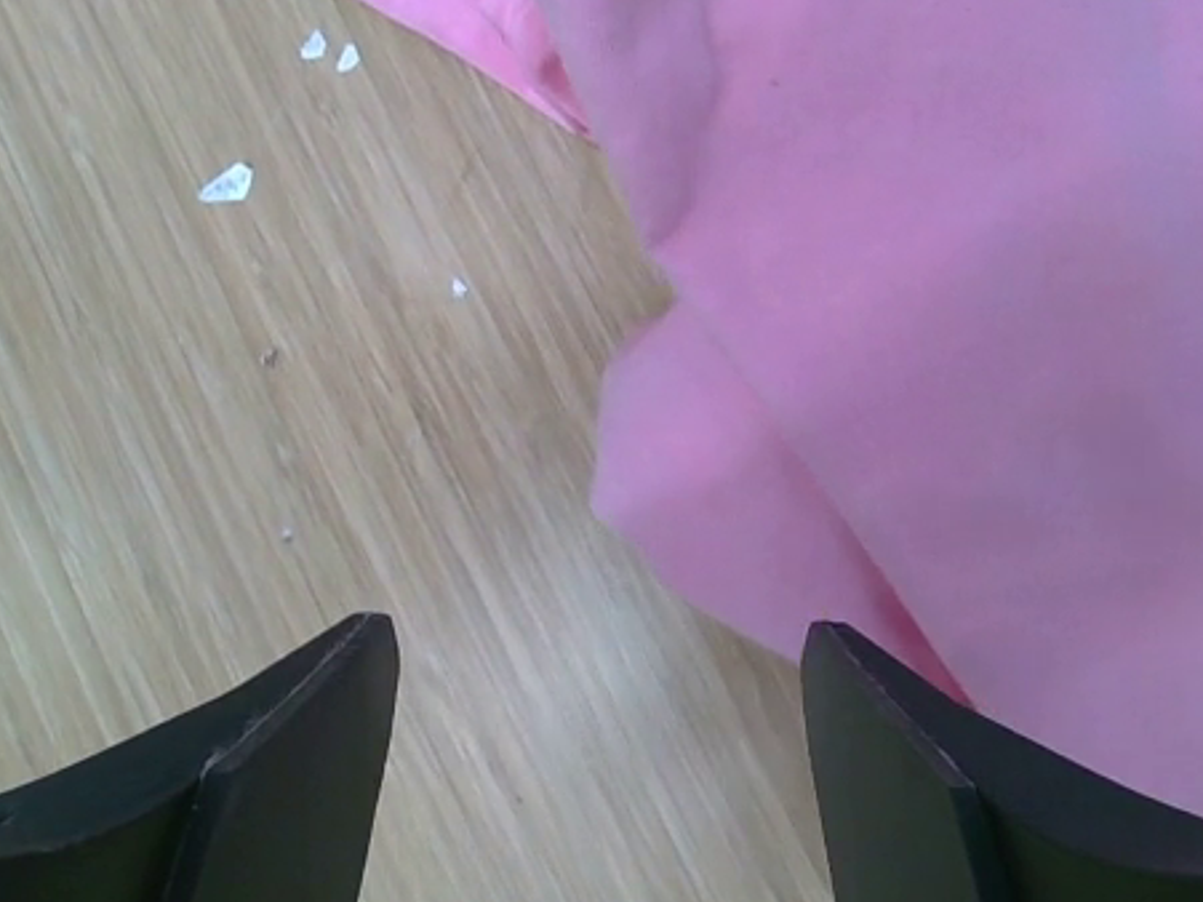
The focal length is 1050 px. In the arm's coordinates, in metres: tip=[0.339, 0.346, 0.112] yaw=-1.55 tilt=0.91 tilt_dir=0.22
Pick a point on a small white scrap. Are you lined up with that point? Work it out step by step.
Small white scrap: pixel (230, 185)
Spot straight below the gripper: (700, 603)
Error right in the image ≈ -0.123 m
Error up in the image ≈ 0.105 m
Image right, in the arm's axes = (cos(yaw), sin(yaw)) = (cos(-1.55), sin(-1.55)) = (0.021, -1.000)
Image up, in the arm's axes = (-sin(yaw), cos(yaw)) = (1.000, 0.021)
Move = error right × image right + error up × image up = -0.123 × (0.021, -1.000) + 0.105 × (1.000, 0.021) = (0.102, 0.125) m
Goal = tip + move = (0.339, 0.346) + (0.102, 0.125) = (0.441, 0.471) m
Length of the move = √(0.102² + 0.125²) = 0.161 m
Lined up (within 0.02 m)? 0.161 ≥ 0.02, so no
